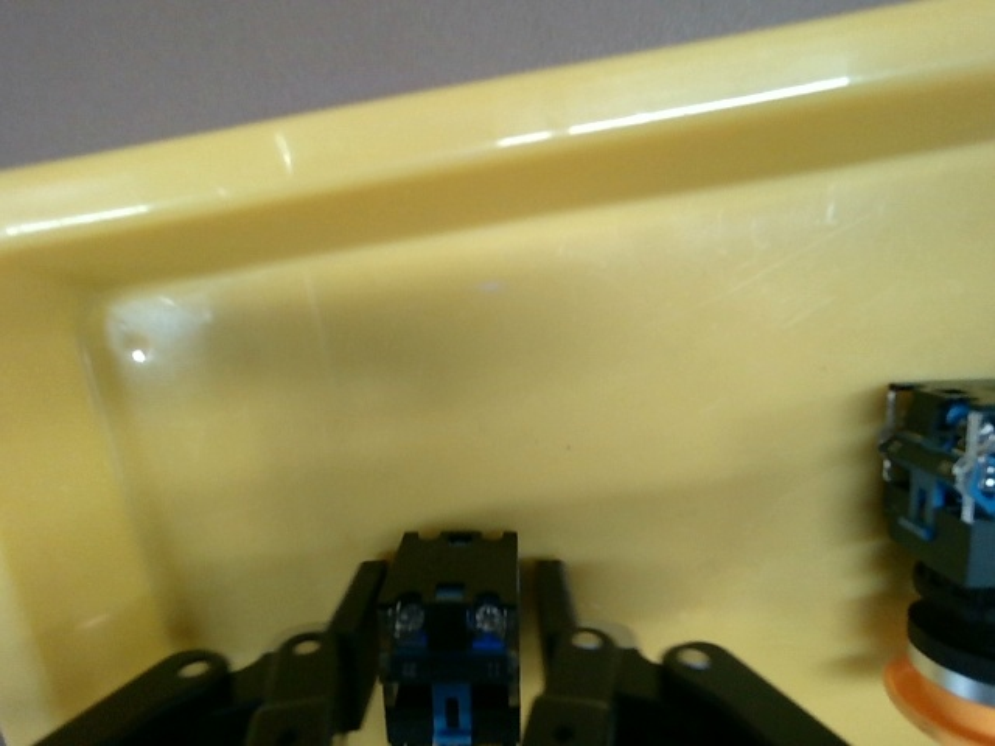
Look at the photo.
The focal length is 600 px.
Q1. In gripper terms, how much left/right and up/down until the tool tip points at the yellow tray at 599,310? [inches] A rough figure will do. Leave out the unit. Count right and down as positive.
A1. (1, -3)

